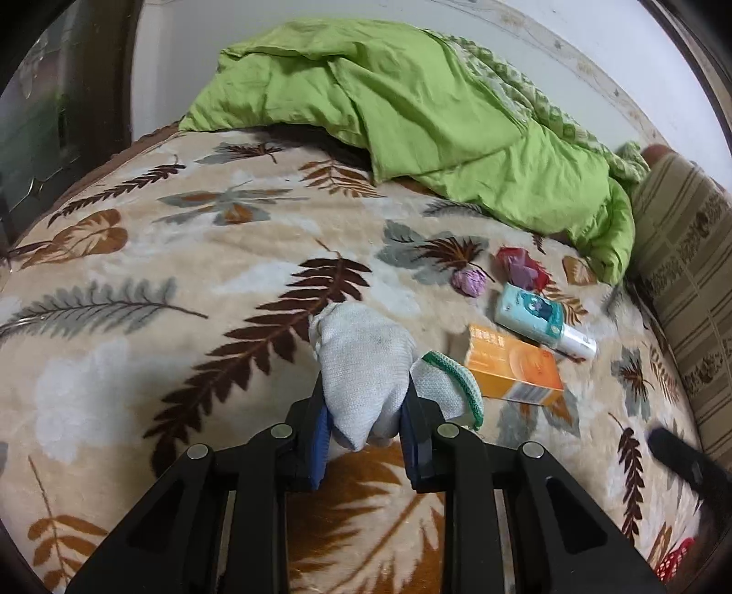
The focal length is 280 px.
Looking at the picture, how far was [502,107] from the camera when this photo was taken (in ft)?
1.308

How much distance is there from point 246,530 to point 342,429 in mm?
51

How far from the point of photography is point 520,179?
454 mm

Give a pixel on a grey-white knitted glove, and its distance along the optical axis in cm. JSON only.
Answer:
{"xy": [362, 366], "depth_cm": 9.7}

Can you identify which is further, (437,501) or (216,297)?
(216,297)

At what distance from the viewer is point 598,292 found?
1.306 feet

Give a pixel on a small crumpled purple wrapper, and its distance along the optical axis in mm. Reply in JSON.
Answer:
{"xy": [468, 282], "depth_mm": 269}

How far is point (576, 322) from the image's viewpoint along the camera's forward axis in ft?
0.998

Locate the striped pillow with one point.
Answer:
(686,274)

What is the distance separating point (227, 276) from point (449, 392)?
18.4 centimetres

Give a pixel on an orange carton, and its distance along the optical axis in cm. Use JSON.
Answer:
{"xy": [515, 373], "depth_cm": 19.1}

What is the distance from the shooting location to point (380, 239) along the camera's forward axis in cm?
29.9

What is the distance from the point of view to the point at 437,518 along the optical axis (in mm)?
124

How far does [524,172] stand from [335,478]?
0.586 m

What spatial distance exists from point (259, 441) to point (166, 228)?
26.1cm

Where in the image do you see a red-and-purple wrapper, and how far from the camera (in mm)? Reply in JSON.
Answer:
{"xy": [522, 270], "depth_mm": 293}

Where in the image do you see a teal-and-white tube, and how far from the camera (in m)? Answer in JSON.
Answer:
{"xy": [542, 325], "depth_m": 0.237}

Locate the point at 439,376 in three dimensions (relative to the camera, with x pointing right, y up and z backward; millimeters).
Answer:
(35, -34, -125)

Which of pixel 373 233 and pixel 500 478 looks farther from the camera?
pixel 373 233

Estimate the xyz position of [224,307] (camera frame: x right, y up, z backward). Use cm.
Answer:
(-10.3, -0.2, -18.8)

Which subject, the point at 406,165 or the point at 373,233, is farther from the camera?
the point at 406,165

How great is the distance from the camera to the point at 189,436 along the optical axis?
0.398 feet

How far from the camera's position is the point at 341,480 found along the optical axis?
0.131 metres
